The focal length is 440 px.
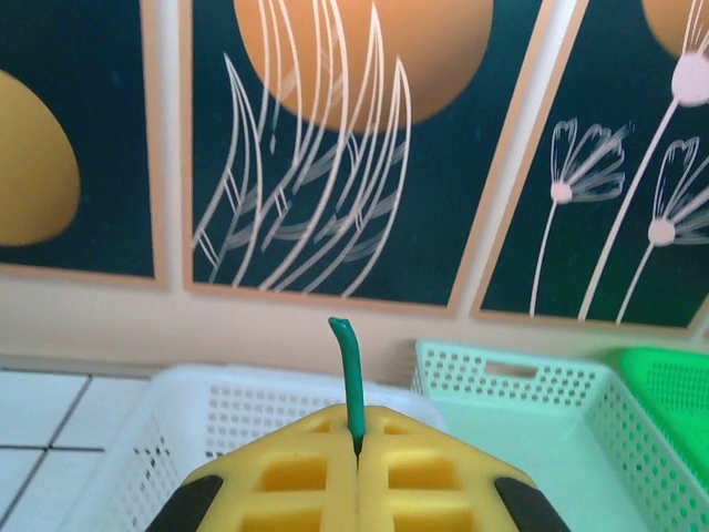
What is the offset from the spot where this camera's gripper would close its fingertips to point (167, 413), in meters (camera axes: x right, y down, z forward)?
(-0.163, 0.093, 0.288)

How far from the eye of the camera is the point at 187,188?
451mm

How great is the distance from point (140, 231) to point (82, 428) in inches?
8.28

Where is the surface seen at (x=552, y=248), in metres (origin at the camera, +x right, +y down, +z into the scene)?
(0.239, -0.023, 0.521)

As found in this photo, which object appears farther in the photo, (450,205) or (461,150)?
(450,205)

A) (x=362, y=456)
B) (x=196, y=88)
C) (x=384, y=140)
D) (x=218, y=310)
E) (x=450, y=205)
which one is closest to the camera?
(x=362, y=456)

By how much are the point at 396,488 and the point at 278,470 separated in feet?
0.064

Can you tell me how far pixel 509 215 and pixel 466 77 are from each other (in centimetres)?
16.0

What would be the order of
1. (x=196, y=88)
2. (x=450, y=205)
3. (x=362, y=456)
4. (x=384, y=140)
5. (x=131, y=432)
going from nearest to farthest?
(x=362, y=456), (x=131, y=432), (x=196, y=88), (x=384, y=140), (x=450, y=205)

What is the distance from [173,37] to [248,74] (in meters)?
0.070

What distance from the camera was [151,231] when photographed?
0.470m

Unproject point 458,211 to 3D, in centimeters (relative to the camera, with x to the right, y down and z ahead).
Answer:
(11.8, -6.4, 48.8)

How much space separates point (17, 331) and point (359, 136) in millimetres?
460

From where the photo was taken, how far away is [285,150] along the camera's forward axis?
44.1cm

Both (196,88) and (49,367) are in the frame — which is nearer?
(196,88)

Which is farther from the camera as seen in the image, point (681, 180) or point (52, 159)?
point (681, 180)

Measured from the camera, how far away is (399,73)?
415 mm

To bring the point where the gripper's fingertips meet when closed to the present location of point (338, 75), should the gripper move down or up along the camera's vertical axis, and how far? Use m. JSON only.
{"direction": "up", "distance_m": 0.216}

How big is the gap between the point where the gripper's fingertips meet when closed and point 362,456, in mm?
23

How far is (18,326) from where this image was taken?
20.08 inches

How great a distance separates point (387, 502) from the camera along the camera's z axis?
0.059 meters

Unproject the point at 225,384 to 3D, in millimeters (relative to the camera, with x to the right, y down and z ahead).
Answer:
(-115, 105, 396)

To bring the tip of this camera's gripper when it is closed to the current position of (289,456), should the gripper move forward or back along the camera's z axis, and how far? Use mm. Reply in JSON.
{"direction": "back", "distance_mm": 22}

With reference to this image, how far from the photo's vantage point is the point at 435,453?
72mm

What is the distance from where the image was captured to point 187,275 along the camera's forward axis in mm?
498

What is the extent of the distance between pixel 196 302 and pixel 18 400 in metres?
0.206

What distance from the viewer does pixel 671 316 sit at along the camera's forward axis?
23.12 inches
